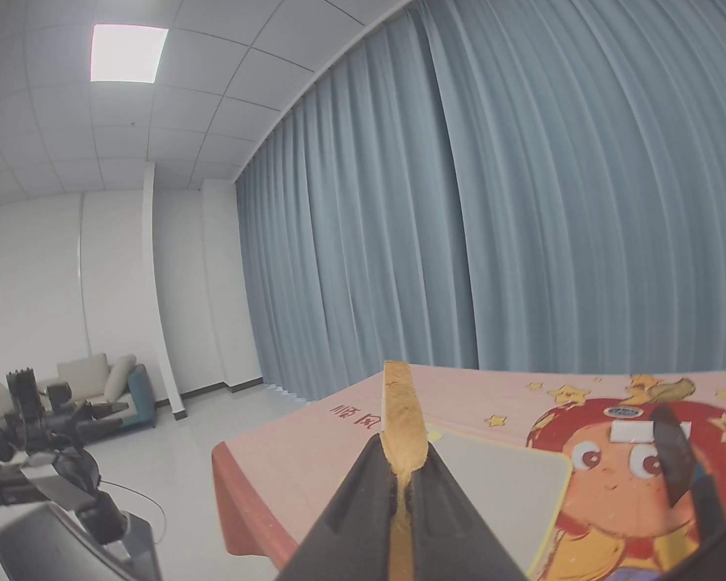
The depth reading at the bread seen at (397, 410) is 87 mm.
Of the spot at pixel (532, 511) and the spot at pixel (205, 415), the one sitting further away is the spot at pixel (205, 415).
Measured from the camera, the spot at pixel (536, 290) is 905 mm away.
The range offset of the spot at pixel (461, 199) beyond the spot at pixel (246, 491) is 766 mm.
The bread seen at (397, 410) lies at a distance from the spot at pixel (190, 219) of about 4222 mm.
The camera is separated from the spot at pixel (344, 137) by 1680 mm.
